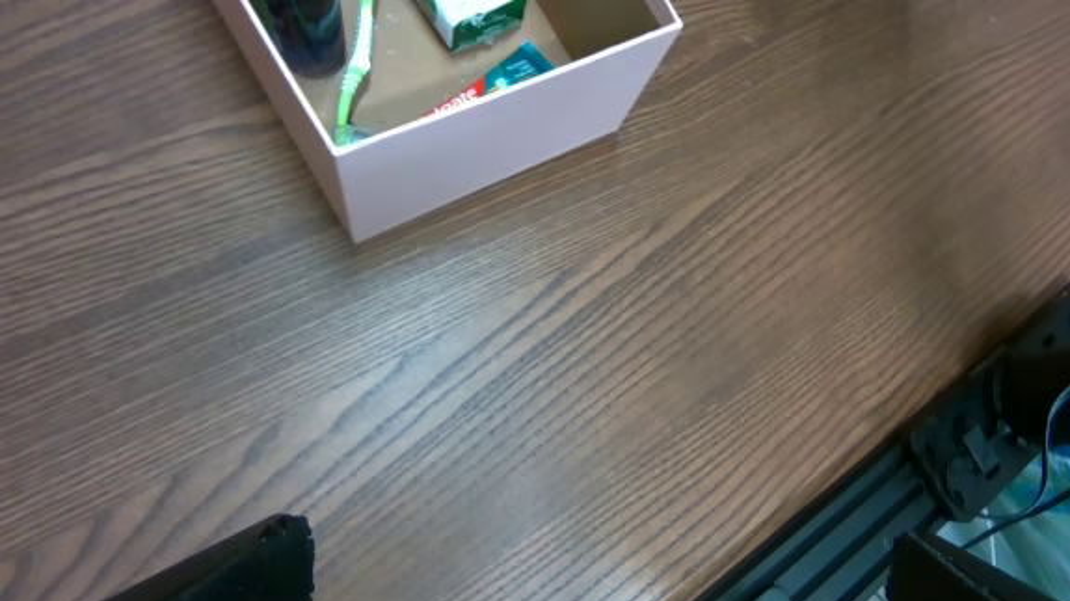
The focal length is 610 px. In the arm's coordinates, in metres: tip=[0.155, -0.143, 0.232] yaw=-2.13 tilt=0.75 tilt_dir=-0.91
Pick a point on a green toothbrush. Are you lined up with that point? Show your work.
Green toothbrush: pixel (361, 53)
Going straight down, the gripper lands at: (454, 500)
Error right in the picture ≈ -0.069 m
Error up in the picture ≈ 0.248 m
Picture right, in the arm's axes = (cos(yaw), sin(yaw)) = (cos(-2.13), sin(-2.13)) = (-0.531, -0.848)
Picture up, in the arm's axes = (-sin(yaw), cos(yaw)) = (0.848, -0.531)
Move = error right × picture right + error up × picture up = -0.069 × (-0.531, -0.848) + 0.248 × (0.848, -0.531) = (0.247, -0.073) m
Goal = tip + move = (0.155, -0.143) + (0.247, -0.073) = (0.402, -0.216) m
Length of the move = √(0.247² + (-0.073)²) = 0.258 m
Lined up (within 0.02 m)? 0.258 ≥ 0.02, so no
